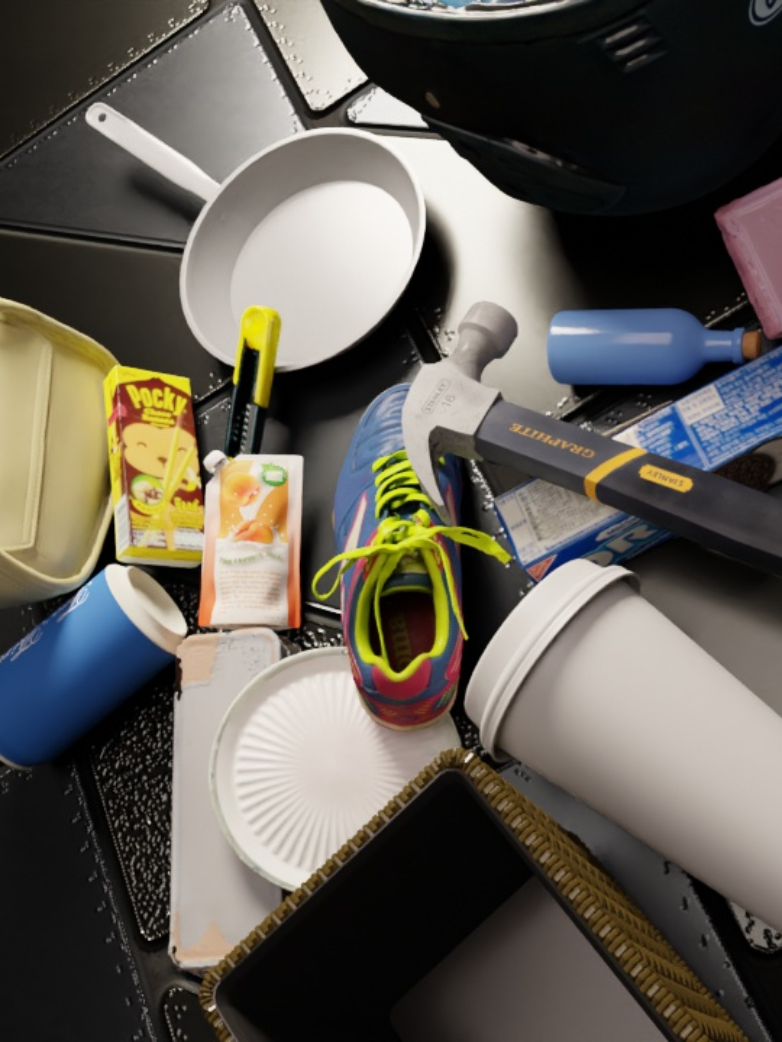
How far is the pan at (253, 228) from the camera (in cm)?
101.9
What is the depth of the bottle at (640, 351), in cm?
84.1
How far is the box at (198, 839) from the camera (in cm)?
85.2
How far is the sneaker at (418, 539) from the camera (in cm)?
83.0
